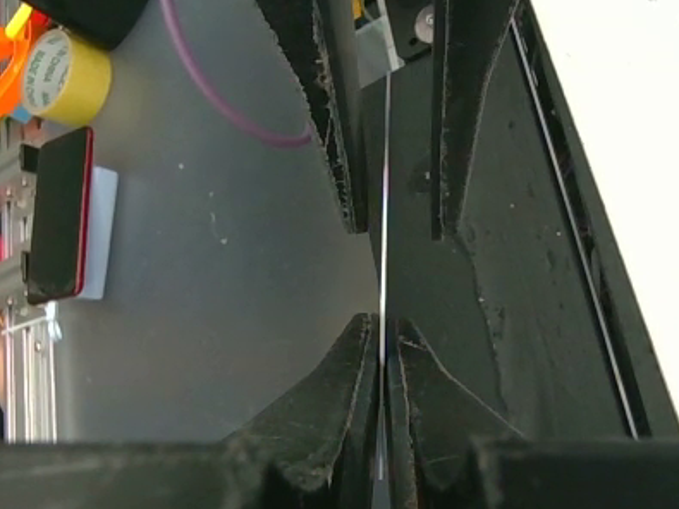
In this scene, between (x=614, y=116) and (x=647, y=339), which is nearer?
(x=647, y=339)

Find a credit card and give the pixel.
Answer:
[385,179]

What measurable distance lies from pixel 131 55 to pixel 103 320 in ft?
0.847

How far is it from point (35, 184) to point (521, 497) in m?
0.750

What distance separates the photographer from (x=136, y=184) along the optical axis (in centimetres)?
63.6

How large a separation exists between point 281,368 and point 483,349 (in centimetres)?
16.2

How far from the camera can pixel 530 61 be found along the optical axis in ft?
1.375

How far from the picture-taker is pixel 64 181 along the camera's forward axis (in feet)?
2.087

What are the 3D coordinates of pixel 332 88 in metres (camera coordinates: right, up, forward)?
(-0.001, 0.030, 0.124)

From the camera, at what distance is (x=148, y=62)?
2.154 feet

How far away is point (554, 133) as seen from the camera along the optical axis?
0.402 m

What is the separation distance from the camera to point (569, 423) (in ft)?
1.206

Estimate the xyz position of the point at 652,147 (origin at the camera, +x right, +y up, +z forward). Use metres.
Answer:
(0.175, 0.060, 0.364)

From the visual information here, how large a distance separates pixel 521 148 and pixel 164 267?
0.328 metres

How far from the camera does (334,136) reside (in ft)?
0.425

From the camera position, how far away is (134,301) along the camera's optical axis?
0.610m

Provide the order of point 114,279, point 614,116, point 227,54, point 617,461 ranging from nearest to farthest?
point 617,461 < point 614,116 < point 227,54 < point 114,279

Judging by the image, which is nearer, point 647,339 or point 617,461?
point 617,461
